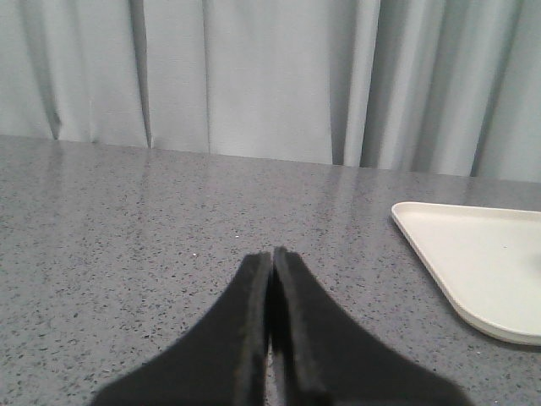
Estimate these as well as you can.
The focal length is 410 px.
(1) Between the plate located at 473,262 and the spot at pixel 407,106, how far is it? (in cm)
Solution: approximately 31.9 cm
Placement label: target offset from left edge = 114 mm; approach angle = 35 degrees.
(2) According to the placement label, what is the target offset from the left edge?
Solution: 114 mm
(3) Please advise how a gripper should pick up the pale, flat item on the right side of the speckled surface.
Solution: Grasp it gently by its raised rim and keep it level while lifting.
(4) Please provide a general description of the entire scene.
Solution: A dark grey, speckled surface extends across the view, with a pale, vertically folded curtain or panel behind it. A cream-coloured, tray-like item rests on the right and is partly cut off by the edge of the photo. A dark, blurred shape, apparently part of the gripper, appears at the bottom centre.
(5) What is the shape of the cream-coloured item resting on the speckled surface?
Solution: Rectangular with rounded corners
